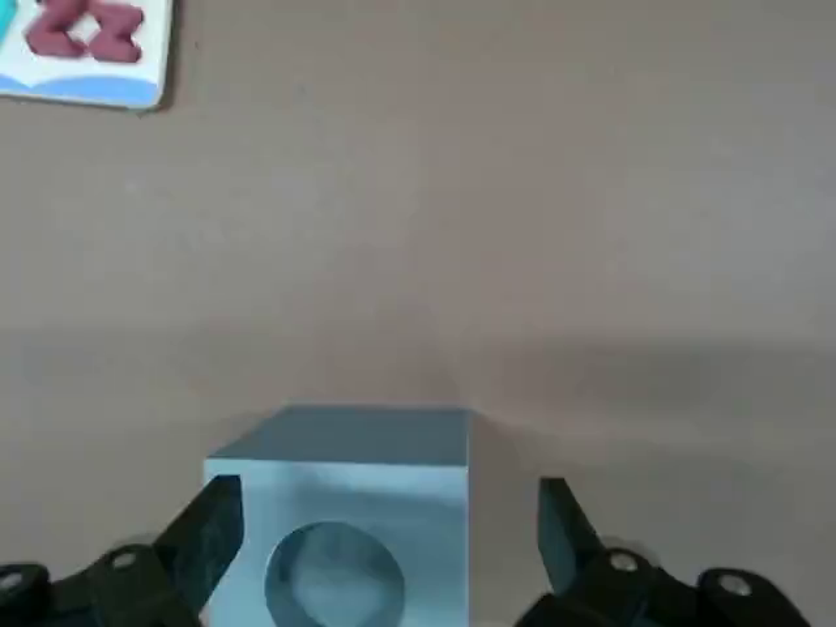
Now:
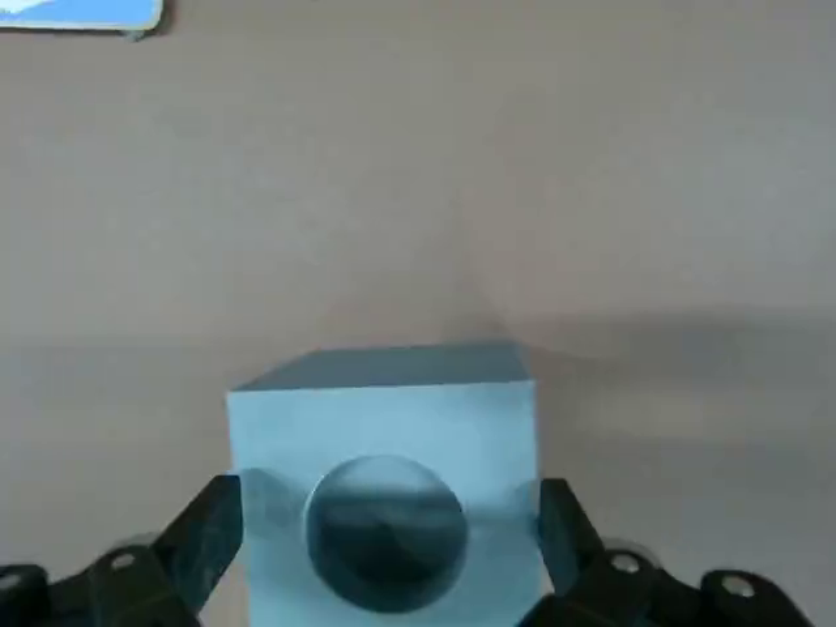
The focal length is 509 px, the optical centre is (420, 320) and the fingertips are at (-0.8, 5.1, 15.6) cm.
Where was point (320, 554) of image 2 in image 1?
[279, 604]
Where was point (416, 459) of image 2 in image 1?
[367, 530]
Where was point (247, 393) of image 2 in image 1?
[223, 460]
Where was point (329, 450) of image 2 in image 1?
[294, 513]
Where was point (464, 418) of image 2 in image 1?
[410, 500]
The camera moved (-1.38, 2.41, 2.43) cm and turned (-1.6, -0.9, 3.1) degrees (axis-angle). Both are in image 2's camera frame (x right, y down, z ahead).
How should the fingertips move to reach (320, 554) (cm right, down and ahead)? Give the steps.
Same point in image 1: (279, 604)
Lens distortion: small, but there's too little parallax to triangulate reliably
Depth ~ 15.3 cm
Right of the camera = (x - centre x) * depth / focal length = (320 - 420) * 15.3 / 509 = -3.0 cm
Down from the camera = (y - centre y) * depth / focal length = (554 - 320) * 15.3 / 509 = 7.0 cm
From the fingertips = (right, down, depth) - fingertips = (-3.0, 7.0, 15.3) - (-0.8, 5.1, 15.6) = (-2.2, 1.9, -0.3) cm
Between the fingers? no
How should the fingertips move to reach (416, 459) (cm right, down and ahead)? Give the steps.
Same point in image 1: (367, 530)
Lens distortion: small
Corrected for the turn = (367, 530) rotated by (1.6, 0.9, -3.1) degrees = (387, 516)
Disparity in y = 516 - 459 = 57 px
Pixels from centre = 516 - 320 = 196 px
Depth = (focal length * move down - pixels from centre * move ahead) / disparity = (509 * 2.41 - 196 * 2.43) / 57 = (1226.69 - 476.28) / 57 = 750.41 / 57 = 13.2 cm
Right of the camera = (x - centre x) * depth / focal length = (416 - 420) * 13.2 / 509 = -0.1 cm
Down from the camera = (y - centre y) * depth / focal length = (459 - 320) * 13.2 / 509 = 3.6 cm
From the fingertips = (right, down, depth) - fingertips = (-0.1, 3.6, 13.2) - (-0.8, 5.1, 15.6) = (0.7, -1.5, -2.4) cm
Between the fingers? maybe
